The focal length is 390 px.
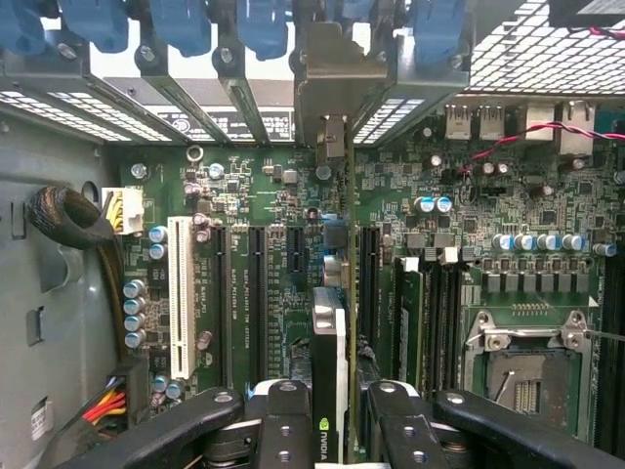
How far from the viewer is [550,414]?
22.5 cm

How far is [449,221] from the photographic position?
21.6 centimetres

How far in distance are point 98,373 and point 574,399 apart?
27.0cm

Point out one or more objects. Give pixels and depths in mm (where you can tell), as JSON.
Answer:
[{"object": "blue clips", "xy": [187, 23], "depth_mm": 88}, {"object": "gpu", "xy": [329, 337]}, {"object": "green motherboard", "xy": [245, 176], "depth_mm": 211}]

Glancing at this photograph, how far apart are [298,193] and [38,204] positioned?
0.389 feet

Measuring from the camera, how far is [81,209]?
0.165 m

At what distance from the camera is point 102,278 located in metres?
0.203

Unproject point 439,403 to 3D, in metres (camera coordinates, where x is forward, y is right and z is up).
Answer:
(0.097, 0.033, -0.042)

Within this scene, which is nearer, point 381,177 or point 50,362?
point 50,362

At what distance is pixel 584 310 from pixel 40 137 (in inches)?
11.43

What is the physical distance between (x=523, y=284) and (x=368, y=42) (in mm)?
173

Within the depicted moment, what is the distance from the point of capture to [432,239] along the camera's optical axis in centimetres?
21.5

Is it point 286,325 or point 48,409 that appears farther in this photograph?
point 286,325

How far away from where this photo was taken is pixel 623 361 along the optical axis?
22.5 cm

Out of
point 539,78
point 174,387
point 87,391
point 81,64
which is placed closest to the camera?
point 81,64

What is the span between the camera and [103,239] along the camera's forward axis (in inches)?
6.44

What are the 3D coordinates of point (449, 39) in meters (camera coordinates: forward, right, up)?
(0.092, 0.033, 0.048)

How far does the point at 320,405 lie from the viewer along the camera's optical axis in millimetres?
127
